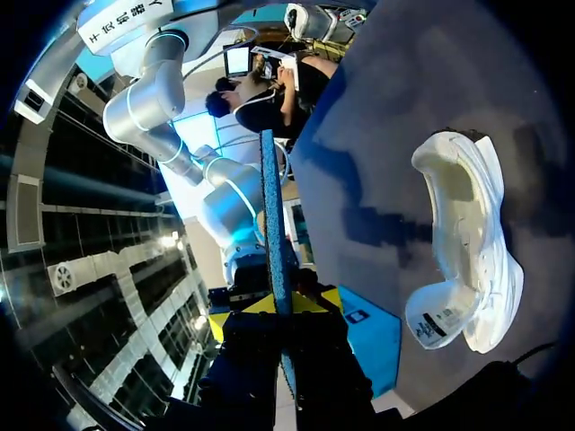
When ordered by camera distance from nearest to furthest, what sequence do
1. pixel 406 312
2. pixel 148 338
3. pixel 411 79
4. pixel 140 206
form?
pixel 406 312, pixel 411 79, pixel 148 338, pixel 140 206

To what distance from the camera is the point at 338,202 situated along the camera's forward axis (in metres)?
0.588

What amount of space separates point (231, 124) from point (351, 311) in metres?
1.780

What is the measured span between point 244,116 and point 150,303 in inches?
202.01

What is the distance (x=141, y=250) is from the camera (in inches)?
159.21

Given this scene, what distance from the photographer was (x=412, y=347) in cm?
30.0

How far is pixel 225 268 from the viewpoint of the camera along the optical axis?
305 mm

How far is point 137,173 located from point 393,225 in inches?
245.00

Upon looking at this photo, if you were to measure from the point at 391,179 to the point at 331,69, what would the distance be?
0.968m

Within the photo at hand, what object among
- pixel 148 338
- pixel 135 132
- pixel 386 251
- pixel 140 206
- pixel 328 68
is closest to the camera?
pixel 135 132

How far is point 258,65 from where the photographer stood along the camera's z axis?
5.256 feet

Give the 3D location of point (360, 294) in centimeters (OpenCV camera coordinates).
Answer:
(24.3, 24.6, 55.2)

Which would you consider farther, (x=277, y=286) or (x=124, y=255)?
(x=124, y=255)

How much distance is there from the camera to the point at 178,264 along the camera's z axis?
571.6 centimetres

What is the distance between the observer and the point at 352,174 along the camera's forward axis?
0.466 meters

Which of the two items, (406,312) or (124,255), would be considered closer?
(406,312)

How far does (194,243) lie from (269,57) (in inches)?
95.15

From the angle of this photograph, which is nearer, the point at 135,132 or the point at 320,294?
the point at 320,294

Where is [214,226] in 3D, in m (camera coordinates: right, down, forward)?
(-0.136, 0.013, 0.344)

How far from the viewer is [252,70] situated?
192.4 centimetres

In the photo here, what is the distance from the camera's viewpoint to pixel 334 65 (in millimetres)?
838

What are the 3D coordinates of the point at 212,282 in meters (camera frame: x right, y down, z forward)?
(-0.993, 0.847, 2.336)

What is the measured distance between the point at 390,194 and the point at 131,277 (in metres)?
5.241
